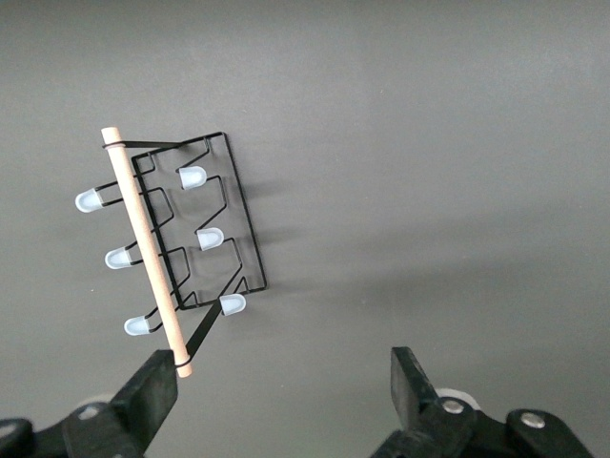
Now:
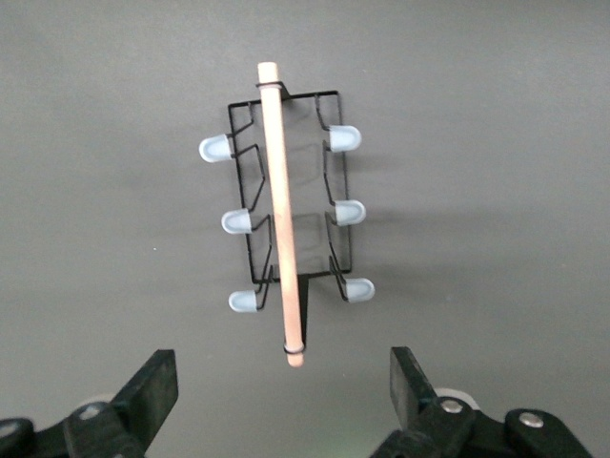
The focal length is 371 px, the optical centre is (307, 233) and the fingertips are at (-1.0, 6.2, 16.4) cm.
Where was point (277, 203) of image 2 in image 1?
[139, 240]
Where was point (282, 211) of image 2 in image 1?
[143, 244]
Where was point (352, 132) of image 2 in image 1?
[199, 171]
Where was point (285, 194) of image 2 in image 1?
[143, 230]
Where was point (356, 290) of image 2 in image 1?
[231, 305]
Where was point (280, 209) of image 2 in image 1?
[141, 243]
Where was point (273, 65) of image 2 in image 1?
[112, 129]
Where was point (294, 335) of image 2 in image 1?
[178, 349]
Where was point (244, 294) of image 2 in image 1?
[136, 319]
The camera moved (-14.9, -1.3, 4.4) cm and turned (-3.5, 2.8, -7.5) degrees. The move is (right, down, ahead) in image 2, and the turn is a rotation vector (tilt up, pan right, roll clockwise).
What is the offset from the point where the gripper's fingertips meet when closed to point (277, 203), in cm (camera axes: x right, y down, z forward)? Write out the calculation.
Same point in image 1: (139, 240)
Lens distortion: small
Without the rotation = (139, 240) rotated by (3.5, -2.8, 7.5) degrees = (118, 193)
Shift in x = 118 - 277 = -159 px
Pixels from centre = 118 - 307 = -189 px
Depth = (focal length · move right - pixels from centre · move ahead) / shift = (371 · (-14.9) - (-189) · 4.4) / (-159) = (-5527.9 - (-831.6)) / (-159) = -4696.3 / (-159) = 29.5 cm
Right of the camera = (x - centre x) · depth / focal length = (277 - 307) · 29.5 / 371 = -2.4 cm
Down from the camera = (y - centre y) · depth / focal length = (203 - 233) · 29.5 / 371 = -2.4 cm
From the fingertips = (right, down, depth) - fingertips = (-2.4, -2.4, 29.5) - (-1.0, 6.2, 16.4) = (-1.4, -8.6, 13.1) cm
If I closed now, would that point be between the fingertips? no
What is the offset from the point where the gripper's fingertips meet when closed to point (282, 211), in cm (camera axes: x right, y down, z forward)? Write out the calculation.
Same point in image 1: (143, 244)
Lens distortion: small
Without the rotation = (143, 244) rotated by (3.5, -2.8, 7.5) degrees = (122, 198)
Shift in x = 122 - 282 = -160 px
Pixels from centre = 122 - 307 = -185 px
Depth = (focal length · move right - pixels from centre · move ahead) / shift = (371 · (-14.9) - (-185) · 4.4) / (-160) = (-5527.9 - (-814)) / (-160) = -4713.9 / (-160) = 29.5 cm
Right of the camera = (x - centre x) · depth / focal length = (282 - 307) · 29.5 / 371 = -2.0 cm
Down from the camera = (y - centre y) · depth / focal length = (211 - 233) · 29.5 / 371 = -1.7 cm
From the fingertips = (right, down, depth) - fingertips = (-2.0, -1.7, 29.5) - (-1.0, 6.2, 16.4) = (-1.0, -7.9, 13.1) cm
If I closed now, would that point be between the fingertips? no
